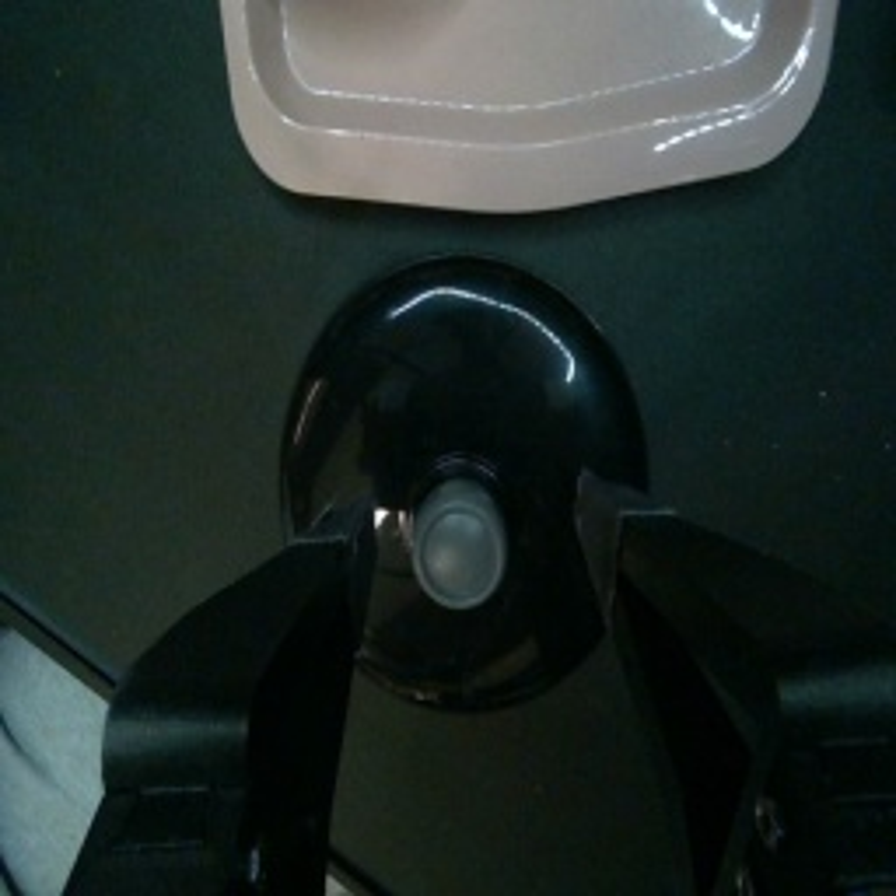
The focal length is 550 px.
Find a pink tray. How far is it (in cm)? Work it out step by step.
Location: (526, 106)
Edge pixels: (232, 106), (813, 106)
Apparent size = 813 - 232 = 581 px
Actual size ≈ 15.7 cm
Depth = focal length × actual size / apparent size = 550 × 15.7 / 581 = 14.9 cm
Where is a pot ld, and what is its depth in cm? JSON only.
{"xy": [456, 474], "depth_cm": 16.2}
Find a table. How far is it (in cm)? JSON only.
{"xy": [141, 351], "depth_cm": 18.1}
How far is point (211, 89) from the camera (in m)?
0.16
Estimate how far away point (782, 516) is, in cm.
17.9
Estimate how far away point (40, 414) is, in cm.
18.7
